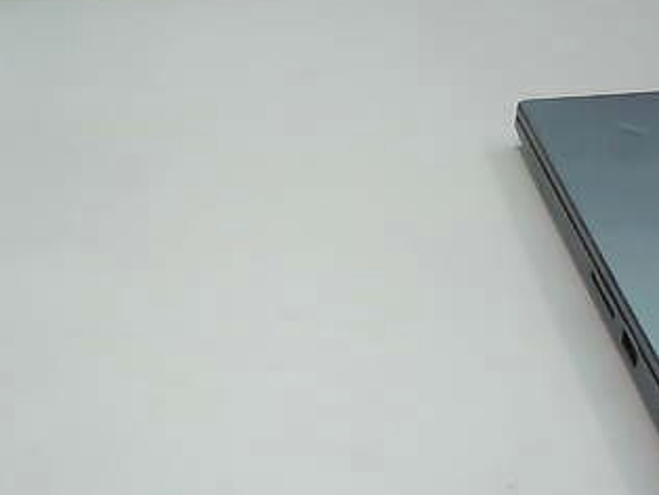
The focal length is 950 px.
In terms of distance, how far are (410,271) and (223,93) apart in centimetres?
18.8

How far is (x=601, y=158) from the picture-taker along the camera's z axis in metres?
0.393

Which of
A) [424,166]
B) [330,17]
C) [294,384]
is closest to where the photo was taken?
[294,384]

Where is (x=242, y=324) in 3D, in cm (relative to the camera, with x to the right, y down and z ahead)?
(-3.1, 2.7, 33.7)

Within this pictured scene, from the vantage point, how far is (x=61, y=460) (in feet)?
0.928

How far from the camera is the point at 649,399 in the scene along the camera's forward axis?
0.293m

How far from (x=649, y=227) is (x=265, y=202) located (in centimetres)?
15.3

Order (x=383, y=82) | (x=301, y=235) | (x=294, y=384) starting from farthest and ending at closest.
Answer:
(x=383, y=82), (x=301, y=235), (x=294, y=384)

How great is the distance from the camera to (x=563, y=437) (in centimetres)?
28.8

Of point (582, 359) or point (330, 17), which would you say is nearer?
point (582, 359)

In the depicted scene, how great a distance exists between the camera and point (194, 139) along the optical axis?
459 mm

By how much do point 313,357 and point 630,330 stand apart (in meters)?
0.102

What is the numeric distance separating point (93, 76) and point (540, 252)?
0.280 metres

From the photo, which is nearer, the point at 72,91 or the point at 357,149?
the point at 357,149

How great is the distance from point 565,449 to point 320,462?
0.072 meters

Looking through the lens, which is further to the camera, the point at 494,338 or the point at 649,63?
the point at 649,63

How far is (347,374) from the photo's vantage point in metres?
0.314

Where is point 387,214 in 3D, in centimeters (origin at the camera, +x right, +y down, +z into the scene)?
(2.4, -1.3, 39.6)

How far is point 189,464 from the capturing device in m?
0.281

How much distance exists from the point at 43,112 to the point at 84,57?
0.070m

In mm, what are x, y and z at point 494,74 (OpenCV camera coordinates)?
(85, -90, 509)

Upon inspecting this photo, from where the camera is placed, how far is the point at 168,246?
14.98 inches

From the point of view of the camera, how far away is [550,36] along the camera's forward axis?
0.550 meters
